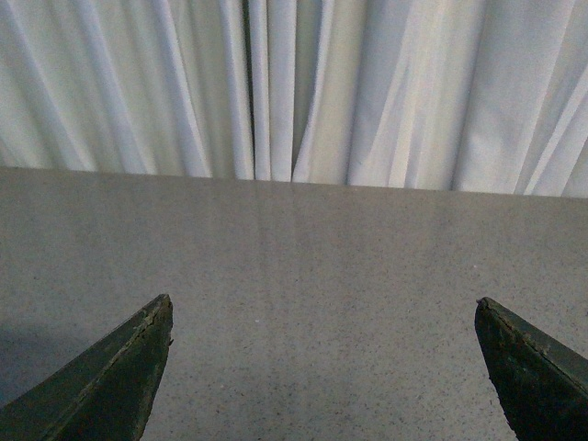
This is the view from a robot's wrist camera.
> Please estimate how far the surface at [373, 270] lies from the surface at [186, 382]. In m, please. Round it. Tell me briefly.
Approximately 0.25 m.
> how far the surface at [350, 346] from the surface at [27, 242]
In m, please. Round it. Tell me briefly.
About 0.49 m.
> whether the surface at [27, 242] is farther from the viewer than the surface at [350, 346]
yes
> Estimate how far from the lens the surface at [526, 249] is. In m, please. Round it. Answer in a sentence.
It's about 0.48 m away.
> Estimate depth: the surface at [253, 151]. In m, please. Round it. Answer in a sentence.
Its depth is about 0.66 m.
